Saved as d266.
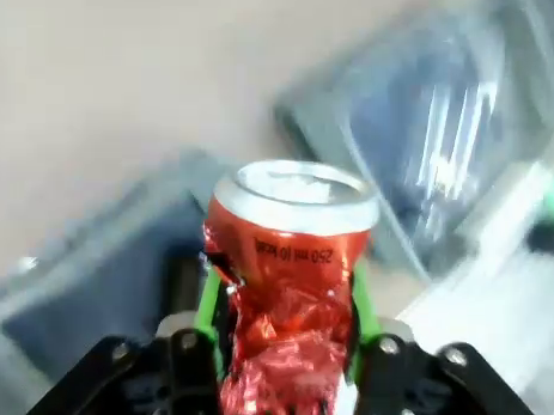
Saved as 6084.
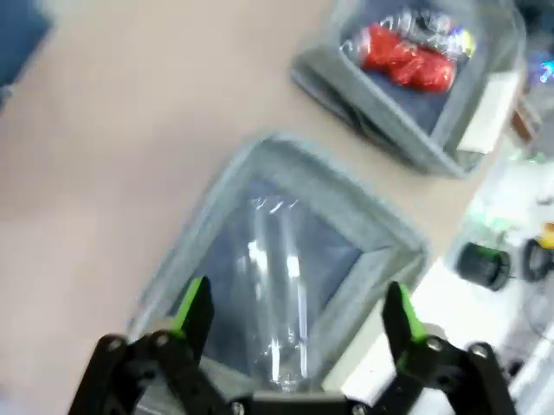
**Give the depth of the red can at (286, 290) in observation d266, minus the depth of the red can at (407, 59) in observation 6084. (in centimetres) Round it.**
-19

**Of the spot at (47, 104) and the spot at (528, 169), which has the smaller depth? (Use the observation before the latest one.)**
spot at (47, 104)

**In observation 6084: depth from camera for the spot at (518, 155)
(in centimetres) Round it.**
52

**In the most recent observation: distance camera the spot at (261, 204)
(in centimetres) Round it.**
34

